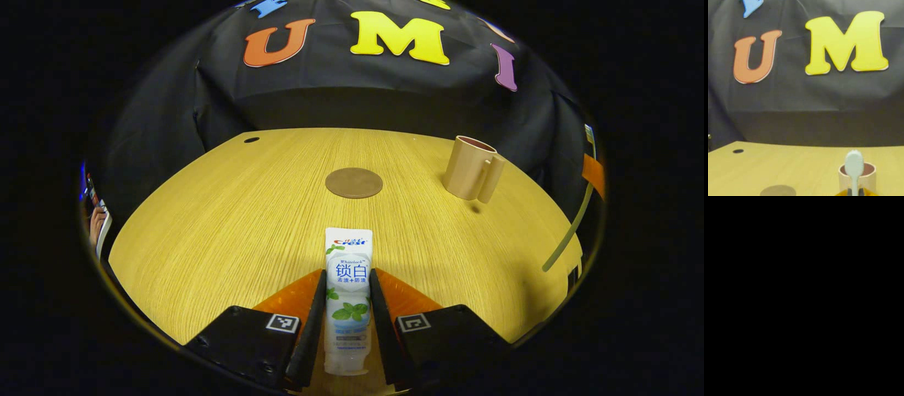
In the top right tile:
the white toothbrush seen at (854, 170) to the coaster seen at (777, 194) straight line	13.9 inches
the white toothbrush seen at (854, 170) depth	4.6 inches
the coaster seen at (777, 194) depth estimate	14.8 inches
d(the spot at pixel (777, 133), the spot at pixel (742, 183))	16.0 inches
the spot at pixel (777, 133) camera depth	32.9 inches
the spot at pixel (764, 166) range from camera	22.3 inches
